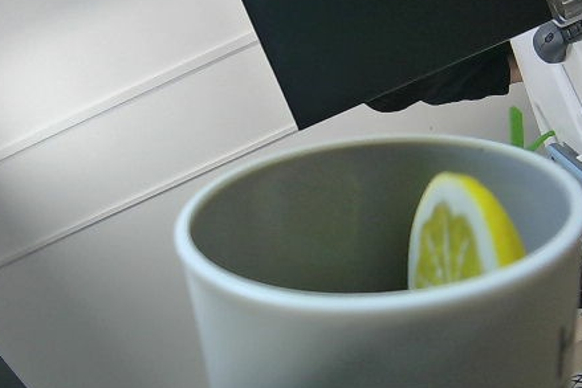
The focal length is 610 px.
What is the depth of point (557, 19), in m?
0.728
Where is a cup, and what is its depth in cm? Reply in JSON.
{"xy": [353, 382], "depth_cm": 9.1}
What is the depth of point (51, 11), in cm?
245.2
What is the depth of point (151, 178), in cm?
267.8
